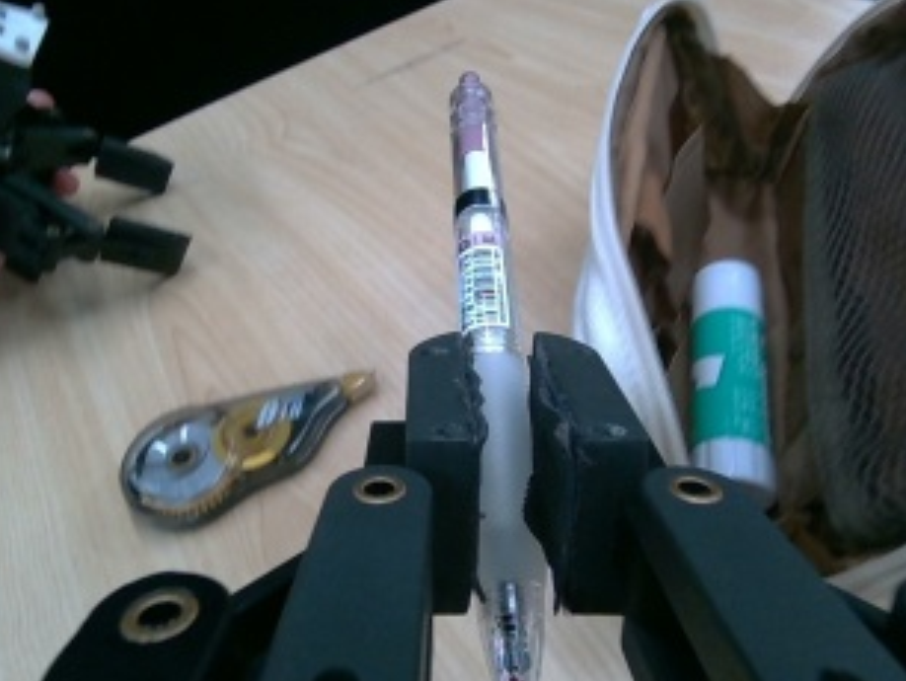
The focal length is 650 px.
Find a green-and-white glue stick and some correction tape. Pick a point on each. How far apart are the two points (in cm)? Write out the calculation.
Green-and-white glue stick: pixel (726, 374), depth ≈ 21.1 cm
Correction tape: pixel (226, 445), depth ≈ 24.3 cm
Offset across the image ≈ 17.8 cm
Depth offset = 24.3 − 21.1 = 3.2 cm
Distance = √(offset across the image² + depth offset²) = √(17.8² + 3.2²) = 18.1 cm
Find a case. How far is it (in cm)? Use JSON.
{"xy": [857, 291], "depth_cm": 19.0}
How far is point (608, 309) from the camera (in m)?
0.147
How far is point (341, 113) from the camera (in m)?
0.427
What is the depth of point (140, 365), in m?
0.300
